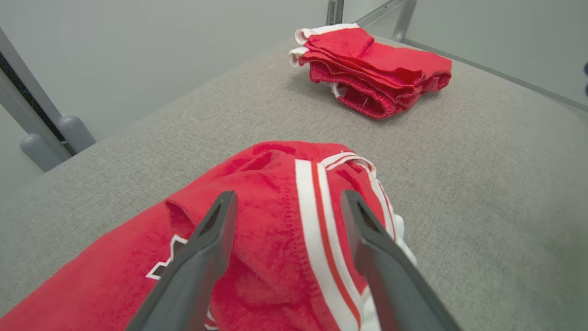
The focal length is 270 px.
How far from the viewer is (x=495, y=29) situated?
69.9 cm

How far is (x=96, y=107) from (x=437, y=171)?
2.019 ft

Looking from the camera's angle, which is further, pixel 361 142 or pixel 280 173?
pixel 361 142

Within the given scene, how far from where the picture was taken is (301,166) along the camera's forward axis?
0.130m

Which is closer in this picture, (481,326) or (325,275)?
(325,275)

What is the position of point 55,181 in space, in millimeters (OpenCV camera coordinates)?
(-218, 15, 235)

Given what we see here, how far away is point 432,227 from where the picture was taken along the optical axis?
0.686ft

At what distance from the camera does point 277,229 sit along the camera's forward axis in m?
0.112

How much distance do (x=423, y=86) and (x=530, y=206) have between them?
16.1cm

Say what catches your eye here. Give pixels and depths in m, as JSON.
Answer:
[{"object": "cloth", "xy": [273, 253], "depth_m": 0.109}]

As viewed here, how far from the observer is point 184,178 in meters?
0.230

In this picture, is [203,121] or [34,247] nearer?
[34,247]

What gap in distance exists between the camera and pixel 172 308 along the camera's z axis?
5.9 cm

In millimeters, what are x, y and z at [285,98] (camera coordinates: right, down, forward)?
(-10, -80, 319)

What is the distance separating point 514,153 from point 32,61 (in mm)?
689

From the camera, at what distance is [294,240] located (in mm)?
111

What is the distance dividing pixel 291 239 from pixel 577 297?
0.237m

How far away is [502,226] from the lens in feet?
0.714
